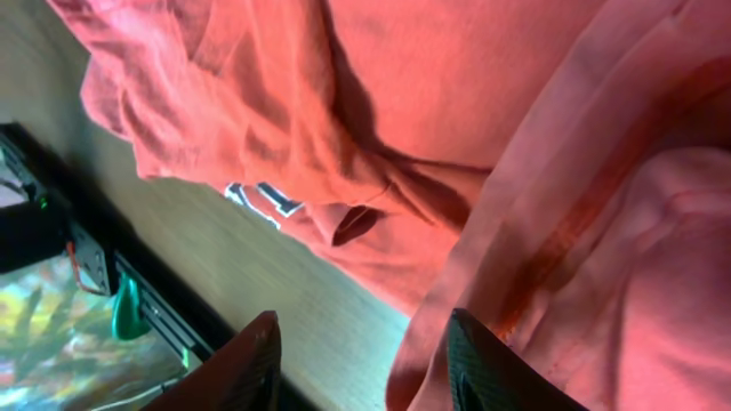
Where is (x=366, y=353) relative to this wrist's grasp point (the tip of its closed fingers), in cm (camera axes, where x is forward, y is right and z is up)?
(10.0, 0.2, -4.4)

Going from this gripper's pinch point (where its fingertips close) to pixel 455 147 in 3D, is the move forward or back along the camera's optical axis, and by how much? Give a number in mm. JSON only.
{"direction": "forward", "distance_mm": 32}

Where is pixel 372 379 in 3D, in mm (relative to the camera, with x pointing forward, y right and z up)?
(197, 6, -94)

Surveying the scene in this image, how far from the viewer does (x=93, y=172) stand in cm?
34.3

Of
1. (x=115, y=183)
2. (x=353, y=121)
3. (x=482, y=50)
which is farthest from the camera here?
(x=115, y=183)

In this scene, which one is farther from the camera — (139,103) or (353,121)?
(139,103)

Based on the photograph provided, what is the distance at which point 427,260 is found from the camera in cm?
14.4

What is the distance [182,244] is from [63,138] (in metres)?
0.202

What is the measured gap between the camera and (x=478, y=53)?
0.111 meters

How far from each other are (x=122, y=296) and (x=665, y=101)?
41.9cm

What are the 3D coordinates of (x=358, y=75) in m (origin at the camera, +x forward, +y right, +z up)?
(0.137, -0.001, 0.047)

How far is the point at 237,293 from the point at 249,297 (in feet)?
0.045

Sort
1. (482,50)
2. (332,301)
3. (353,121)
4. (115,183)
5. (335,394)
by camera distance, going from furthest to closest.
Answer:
1. (115,183)
2. (335,394)
3. (332,301)
4. (353,121)
5. (482,50)

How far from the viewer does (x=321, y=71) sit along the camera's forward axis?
139 millimetres

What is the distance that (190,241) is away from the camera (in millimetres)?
272

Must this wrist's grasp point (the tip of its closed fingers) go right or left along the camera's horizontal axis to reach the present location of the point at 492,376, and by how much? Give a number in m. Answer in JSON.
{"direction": "right", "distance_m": 0.023}

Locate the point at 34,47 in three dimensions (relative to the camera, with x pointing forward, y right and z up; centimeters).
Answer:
(33.4, -29.7, 14.2)

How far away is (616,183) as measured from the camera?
9.3 cm

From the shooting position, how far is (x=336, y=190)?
14.4 cm

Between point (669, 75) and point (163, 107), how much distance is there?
0.719 ft

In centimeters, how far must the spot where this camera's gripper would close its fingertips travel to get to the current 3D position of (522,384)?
4.4

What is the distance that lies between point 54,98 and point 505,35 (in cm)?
41.1

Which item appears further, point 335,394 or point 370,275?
point 335,394

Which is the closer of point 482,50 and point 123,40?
point 482,50

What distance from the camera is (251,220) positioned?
0.716ft

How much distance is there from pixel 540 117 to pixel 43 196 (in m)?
0.480

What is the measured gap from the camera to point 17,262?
34.8 centimetres
